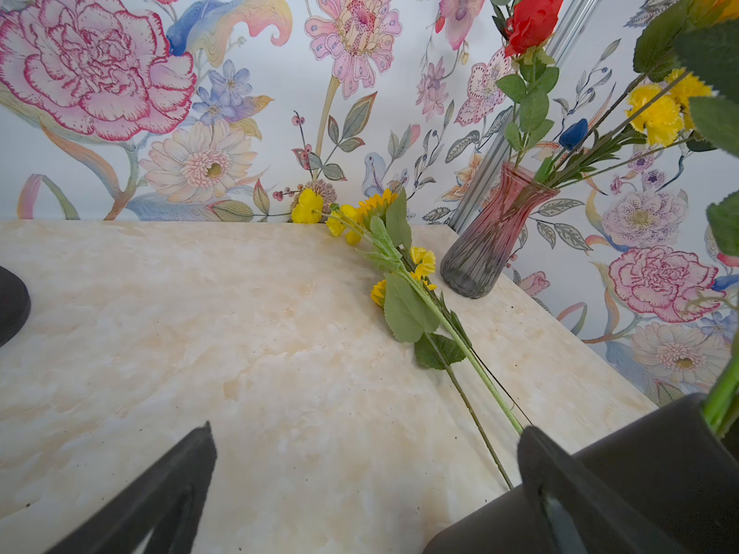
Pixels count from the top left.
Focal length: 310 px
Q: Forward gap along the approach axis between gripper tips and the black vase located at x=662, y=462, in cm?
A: 1.3 centimeters.
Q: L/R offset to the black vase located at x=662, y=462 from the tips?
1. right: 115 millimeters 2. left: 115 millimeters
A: 1
